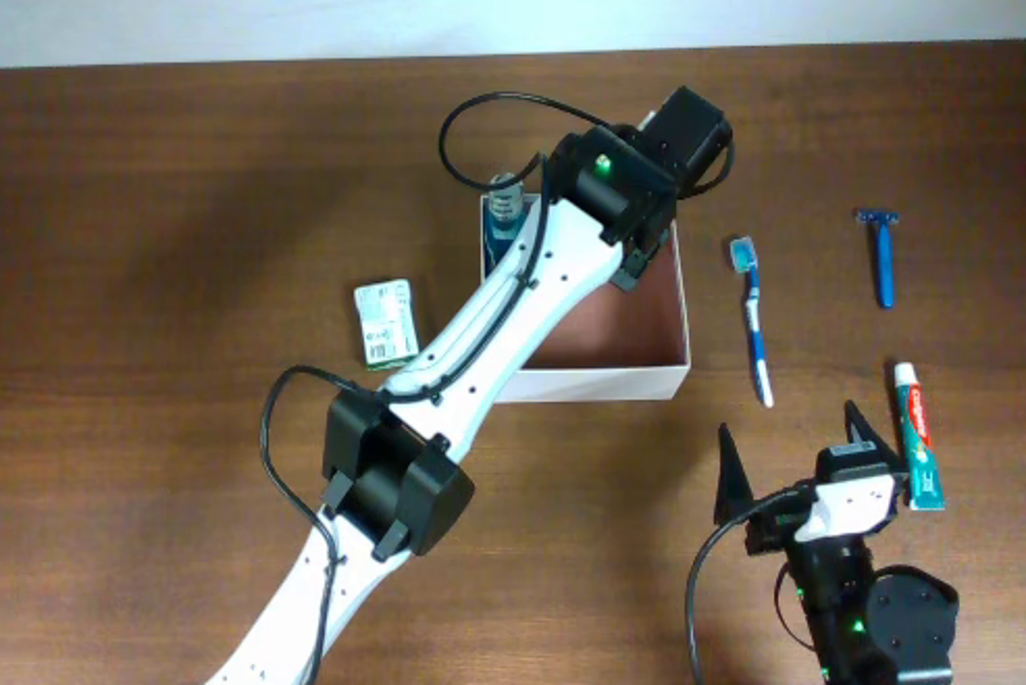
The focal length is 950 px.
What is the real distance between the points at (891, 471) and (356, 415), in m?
0.41
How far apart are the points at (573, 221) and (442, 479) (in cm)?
18.1
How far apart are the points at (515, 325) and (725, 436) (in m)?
0.26
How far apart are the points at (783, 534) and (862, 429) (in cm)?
10.9
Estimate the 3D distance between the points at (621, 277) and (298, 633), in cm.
37.7
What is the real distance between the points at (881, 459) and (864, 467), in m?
0.05
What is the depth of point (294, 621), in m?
0.65
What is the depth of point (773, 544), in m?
0.73
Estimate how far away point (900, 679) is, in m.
0.58
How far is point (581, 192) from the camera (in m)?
0.61
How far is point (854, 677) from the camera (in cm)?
65.3
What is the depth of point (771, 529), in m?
0.70
